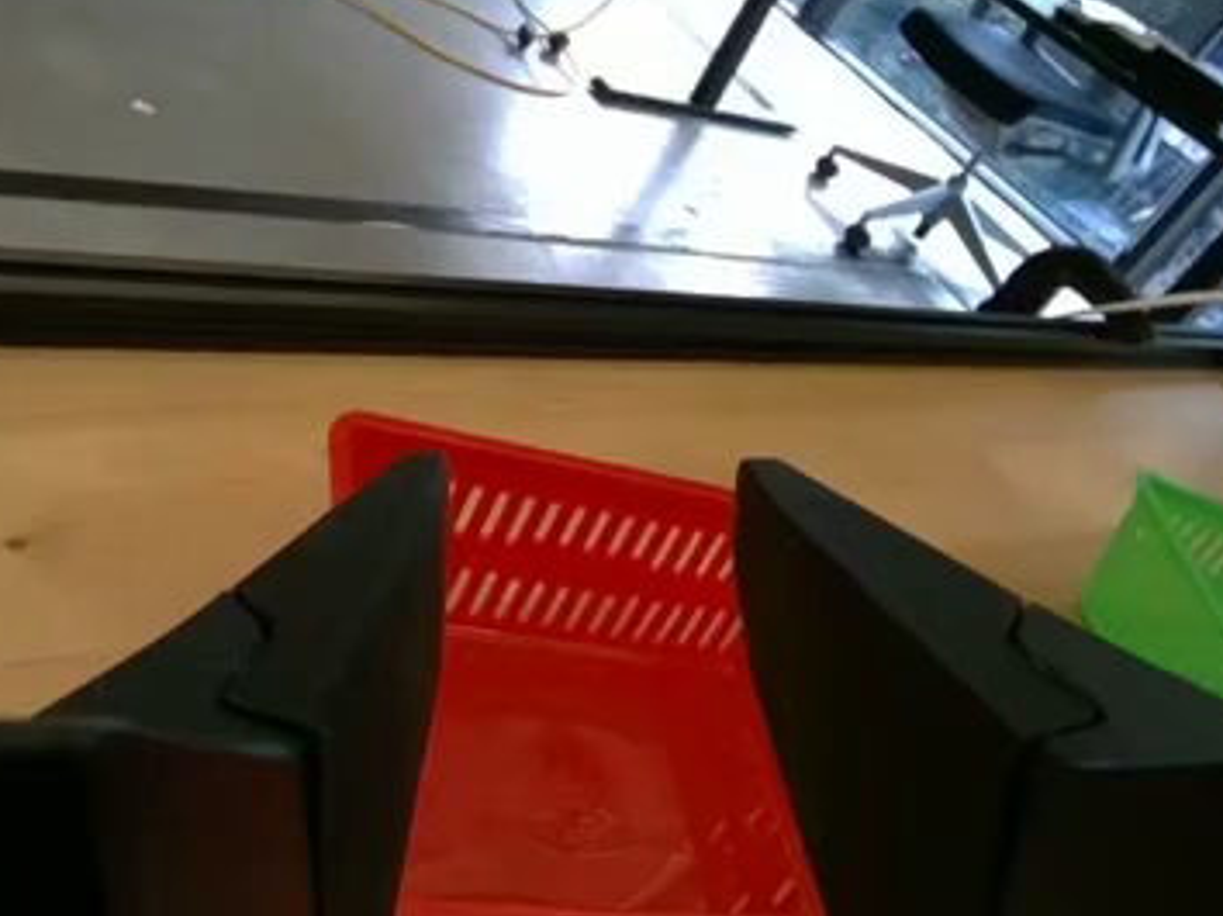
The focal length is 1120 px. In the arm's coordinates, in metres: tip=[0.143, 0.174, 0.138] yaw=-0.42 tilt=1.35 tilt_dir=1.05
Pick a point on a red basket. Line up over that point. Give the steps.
Red basket: at (599, 779)
Spot straight below the gripper: below the image
Gap right in the image ~ 0.089 m
Gap up in the image ~ 0.085 m
Image right, in the arm's axes = (cos(yaw), sin(yaw)) = (cos(-0.42), sin(-0.42)) = (0.913, -0.408)
Image up, in the arm's axes = (-sin(yaw), cos(yaw)) = (0.408, 0.913)
Move = gap right * image right + gap up * image up = 0.089 * (0.913, -0.408) + 0.085 * (0.408, 0.913) = (0.116, 0.041) m
Target = tip + move = (0.143, 0.174) + (0.116, 0.041) = (0.259, 0.215) m
Distance to move = sqrt(0.116**2 + 0.041**2) = 0.123 m
Lined up already (within 0.02 m)? 0.123 >= 0.02, so no
